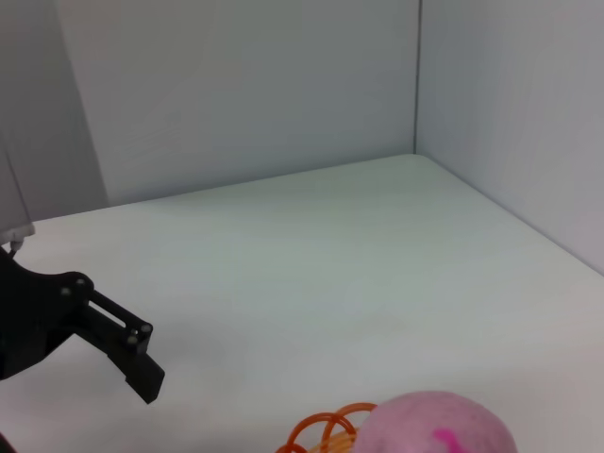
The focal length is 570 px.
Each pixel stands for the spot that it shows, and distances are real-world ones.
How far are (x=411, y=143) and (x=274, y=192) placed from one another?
8.32 inches

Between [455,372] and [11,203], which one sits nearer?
[455,372]

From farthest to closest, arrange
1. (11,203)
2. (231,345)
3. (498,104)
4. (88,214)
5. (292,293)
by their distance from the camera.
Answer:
(11,203), (88,214), (498,104), (292,293), (231,345)

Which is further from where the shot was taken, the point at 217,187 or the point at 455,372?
the point at 217,187

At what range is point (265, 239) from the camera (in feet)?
1.91

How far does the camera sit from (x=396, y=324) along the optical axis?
1.473 ft

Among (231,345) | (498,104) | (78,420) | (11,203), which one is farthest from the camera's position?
(11,203)

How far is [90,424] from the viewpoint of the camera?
1.235 feet

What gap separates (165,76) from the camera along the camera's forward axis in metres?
0.64

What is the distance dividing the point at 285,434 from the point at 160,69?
1.432 ft

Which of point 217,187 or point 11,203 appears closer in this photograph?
point 217,187

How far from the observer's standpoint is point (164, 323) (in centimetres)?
46.8

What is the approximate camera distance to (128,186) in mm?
687

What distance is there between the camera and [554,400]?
0.37 m

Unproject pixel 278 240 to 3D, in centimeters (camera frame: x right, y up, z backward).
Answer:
(-3.0, -1.2, -58.0)

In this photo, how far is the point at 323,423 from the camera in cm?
36.0

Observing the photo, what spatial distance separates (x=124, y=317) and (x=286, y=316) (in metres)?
0.20

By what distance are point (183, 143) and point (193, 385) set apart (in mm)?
356

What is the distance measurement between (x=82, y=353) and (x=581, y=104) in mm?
446

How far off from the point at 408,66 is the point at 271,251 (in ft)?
1.04

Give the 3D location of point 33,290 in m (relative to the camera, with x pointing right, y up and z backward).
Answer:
(-0.126, -0.028, -0.266)

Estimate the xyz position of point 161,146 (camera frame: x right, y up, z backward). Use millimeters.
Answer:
(-172, 96, -676)

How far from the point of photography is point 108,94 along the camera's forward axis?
633 millimetres
